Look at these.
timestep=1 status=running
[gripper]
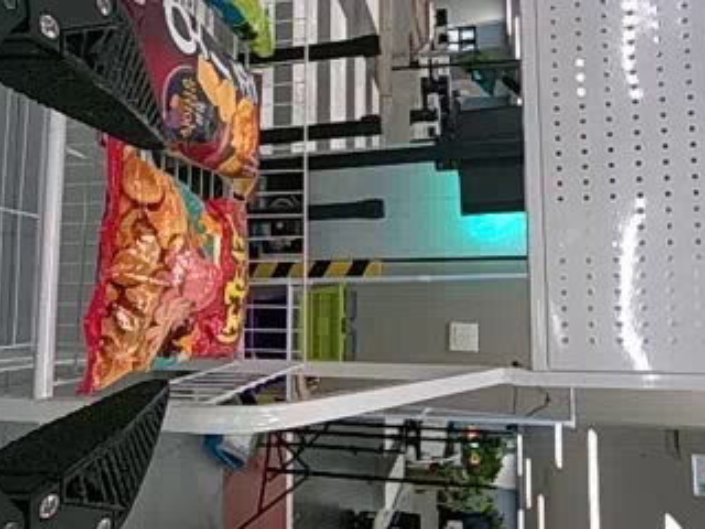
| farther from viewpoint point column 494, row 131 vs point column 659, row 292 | point column 494, row 131 |
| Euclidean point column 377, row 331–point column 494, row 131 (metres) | 1.08 |
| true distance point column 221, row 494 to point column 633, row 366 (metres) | 2.31 |
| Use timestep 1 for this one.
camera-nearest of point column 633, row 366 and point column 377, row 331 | point column 633, row 366 |
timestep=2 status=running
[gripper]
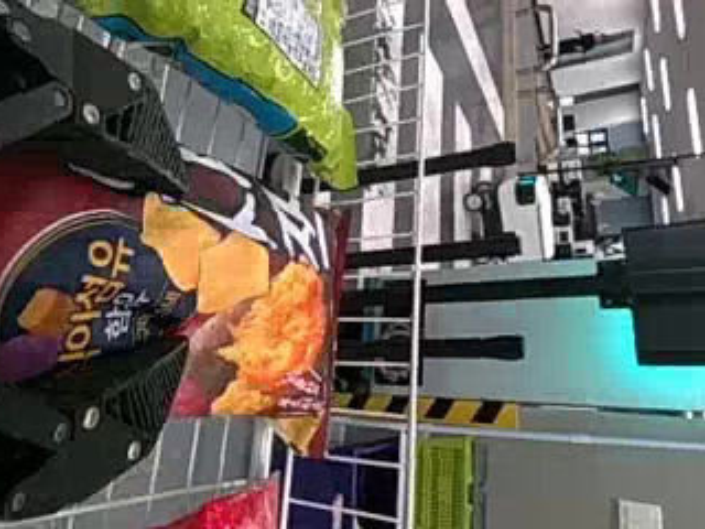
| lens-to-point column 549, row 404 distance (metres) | 1.75 |
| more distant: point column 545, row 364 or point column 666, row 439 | point column 545, row 364 |
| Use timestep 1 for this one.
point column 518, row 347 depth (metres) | 2.05 |
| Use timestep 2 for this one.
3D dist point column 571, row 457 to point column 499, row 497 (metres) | 0.29 |
